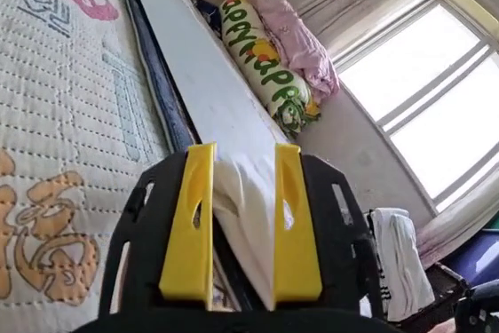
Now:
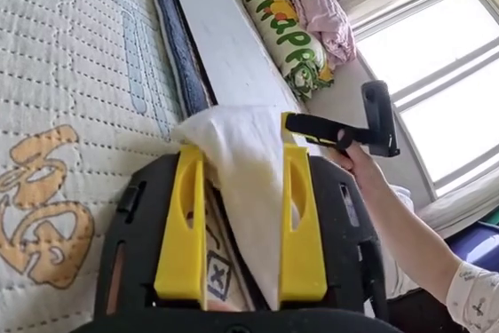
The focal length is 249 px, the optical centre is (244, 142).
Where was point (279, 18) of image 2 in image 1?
[261, 59]
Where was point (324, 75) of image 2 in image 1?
[311, 110]
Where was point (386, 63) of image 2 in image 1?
[370, 90]
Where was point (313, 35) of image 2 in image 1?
[296, 72]
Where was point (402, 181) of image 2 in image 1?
[400, 203]
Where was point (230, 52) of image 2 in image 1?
[214, 99]
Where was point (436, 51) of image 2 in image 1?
[416, 71]
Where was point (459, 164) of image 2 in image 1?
[455, 177]
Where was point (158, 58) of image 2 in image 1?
[147, 110]
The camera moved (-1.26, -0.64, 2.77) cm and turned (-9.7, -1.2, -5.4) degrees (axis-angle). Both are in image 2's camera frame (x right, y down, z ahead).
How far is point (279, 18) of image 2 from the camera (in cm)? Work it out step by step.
Same point in image 1: (261, 59)
Lens distortion: too large to triangulate
Depth by eye ~ 165.5 cm
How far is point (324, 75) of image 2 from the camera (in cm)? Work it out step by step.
Same point in image 1: (311, 110)
Lens distortion: small
Corrected for the turn = (311, 110) rotated by (9.7, 1.2, 5.4) degrees = (324, 73)
Disparity in y = 73 - 75 = -2 px, too small to triangulate
Depth by eye ~ 201.2 cm
